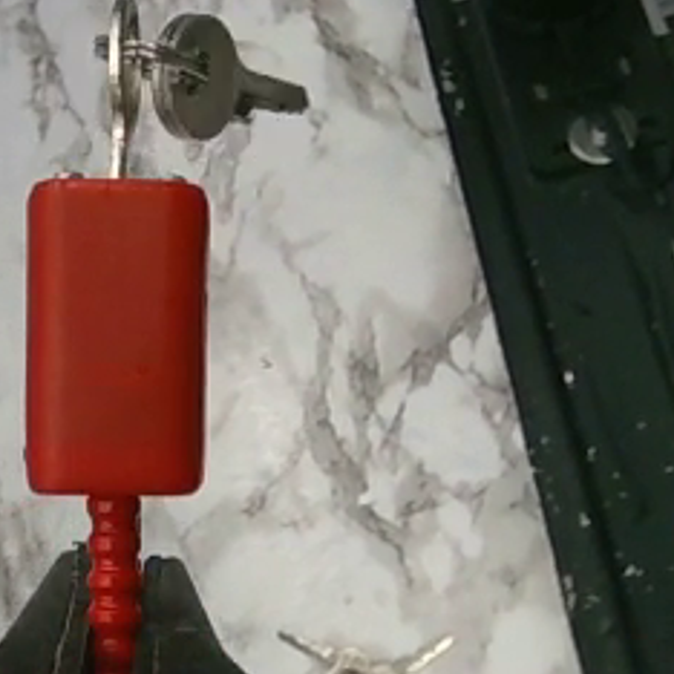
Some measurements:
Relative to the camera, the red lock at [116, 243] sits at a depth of 10.7cm.
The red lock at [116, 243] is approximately 1.7cm in width.
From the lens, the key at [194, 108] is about 12.8cm away.
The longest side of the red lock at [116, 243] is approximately 3.0cm.
